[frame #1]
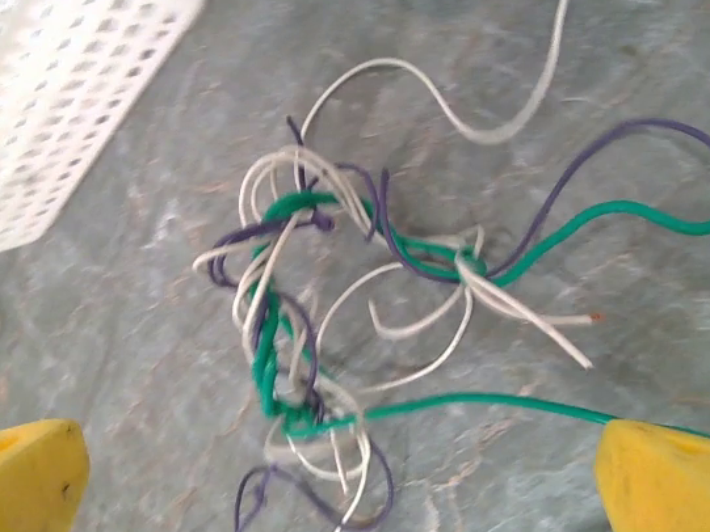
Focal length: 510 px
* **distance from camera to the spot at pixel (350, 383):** 7.9 in
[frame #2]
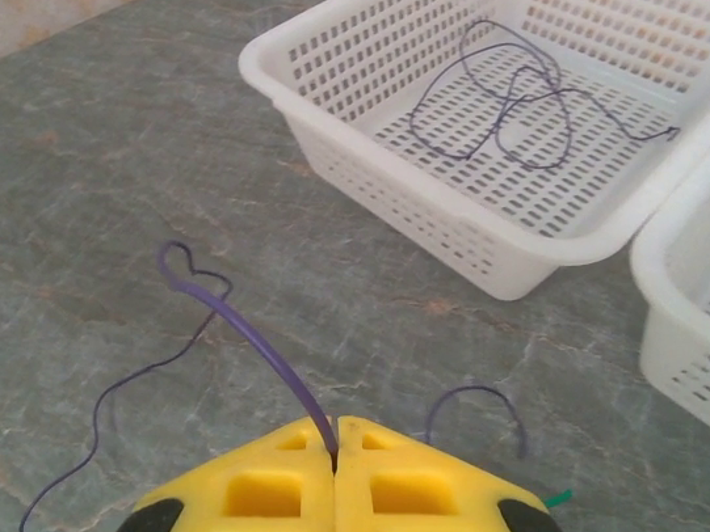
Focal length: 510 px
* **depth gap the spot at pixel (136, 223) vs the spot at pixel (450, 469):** 12.3 in
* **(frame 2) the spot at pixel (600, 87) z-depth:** 18.4 in
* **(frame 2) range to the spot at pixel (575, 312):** 13.1 in
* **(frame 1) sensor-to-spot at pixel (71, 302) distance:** 11.6 in
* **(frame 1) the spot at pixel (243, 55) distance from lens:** 8.6 in
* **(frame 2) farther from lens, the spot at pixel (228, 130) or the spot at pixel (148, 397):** the spot at pixel (228, 130)
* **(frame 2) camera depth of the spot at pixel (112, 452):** 11.2 in
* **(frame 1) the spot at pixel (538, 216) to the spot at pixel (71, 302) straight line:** 10.4 in
